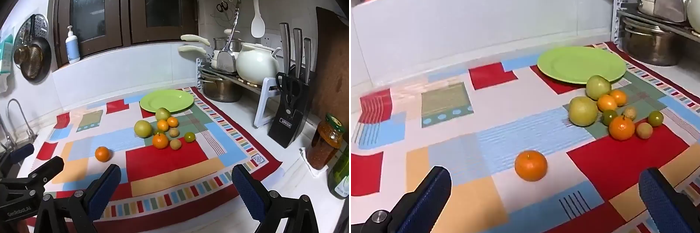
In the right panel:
What would you say the width of the lone orange near (531, 166) is (centimetres)?
Answer: approx. 4.3cm
What's the depth to the empty green plate near (582, 65) (centimetres)?
Answer: approx. 57.8cm
how far away is the patchwork cloth near (488, 208) from the camera in this shot
I need it in centimetres.
Answer: approx. 25.3cm
The lone orange near (531, 166) — depth (centimetres)?
Answer: approx. 27.8cm
